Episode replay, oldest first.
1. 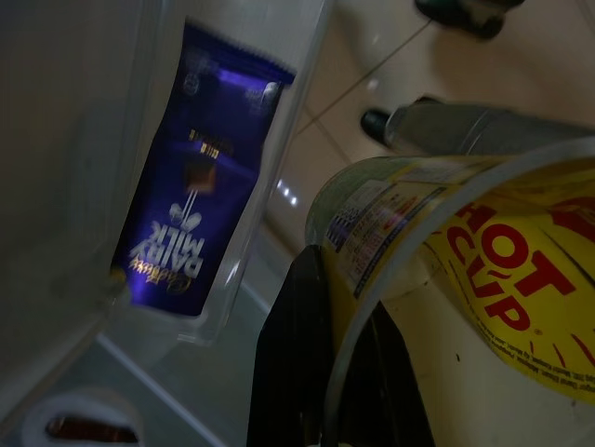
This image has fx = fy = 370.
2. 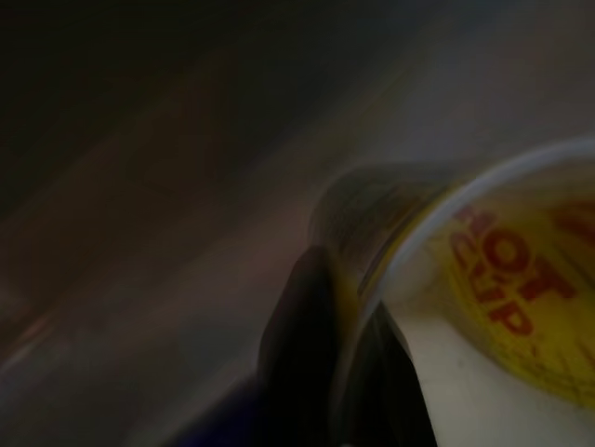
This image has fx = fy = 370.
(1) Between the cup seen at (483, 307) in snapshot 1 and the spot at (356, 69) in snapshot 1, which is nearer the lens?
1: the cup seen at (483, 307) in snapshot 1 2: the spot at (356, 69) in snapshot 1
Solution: 1: the cup seen at (483, 307) in snapshot 1
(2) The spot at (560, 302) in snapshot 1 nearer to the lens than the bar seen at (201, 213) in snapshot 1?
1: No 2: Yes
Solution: 2: Yes
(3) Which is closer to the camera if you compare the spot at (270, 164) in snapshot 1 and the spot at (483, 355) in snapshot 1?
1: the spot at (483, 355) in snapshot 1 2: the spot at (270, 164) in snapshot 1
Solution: 1: the spot at (483, 355) in snapshot 1
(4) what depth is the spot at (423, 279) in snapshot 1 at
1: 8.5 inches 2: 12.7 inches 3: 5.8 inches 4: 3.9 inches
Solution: 3: 5.8 inches
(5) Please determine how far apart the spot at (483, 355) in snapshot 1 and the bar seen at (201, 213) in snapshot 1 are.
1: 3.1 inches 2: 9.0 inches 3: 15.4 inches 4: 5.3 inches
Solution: 4: 5.3 inches
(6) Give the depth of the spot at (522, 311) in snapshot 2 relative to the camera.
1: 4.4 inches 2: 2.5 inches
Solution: 1: 4.4 inches
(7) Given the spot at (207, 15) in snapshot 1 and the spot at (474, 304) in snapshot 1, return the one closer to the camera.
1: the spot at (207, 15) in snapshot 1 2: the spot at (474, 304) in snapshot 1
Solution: 2: the spot at (474, 304) in snapshot 1
